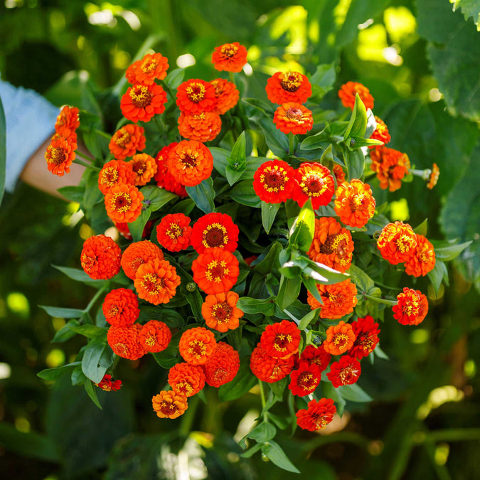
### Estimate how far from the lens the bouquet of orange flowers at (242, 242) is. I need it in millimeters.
647 mm

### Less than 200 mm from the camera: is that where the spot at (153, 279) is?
no

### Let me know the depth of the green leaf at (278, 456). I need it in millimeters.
618 mm

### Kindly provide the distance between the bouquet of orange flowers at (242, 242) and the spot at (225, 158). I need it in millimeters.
76 mm

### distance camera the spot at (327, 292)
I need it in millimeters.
574 mm

